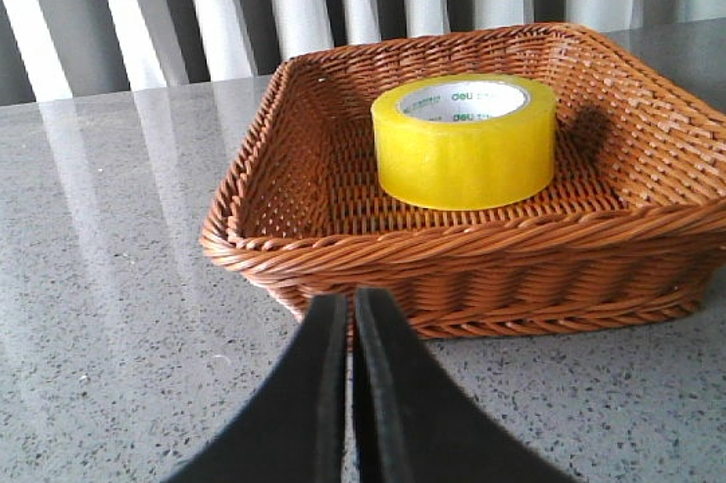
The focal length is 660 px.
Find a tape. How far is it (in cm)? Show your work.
Pixel: (463, 141)
Edges: (375, 142), (553, 142)
Apparent span = 553 − 375 = 178 px
True span ≈ 10.8 cm
Distance = focal length × true span / apparent span = 660 × 10.8 / 178 = 40.0 cm
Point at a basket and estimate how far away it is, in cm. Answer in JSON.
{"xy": [663, 188], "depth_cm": 34.0}
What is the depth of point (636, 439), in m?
0.237
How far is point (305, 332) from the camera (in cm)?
9.5
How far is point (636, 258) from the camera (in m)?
0.260
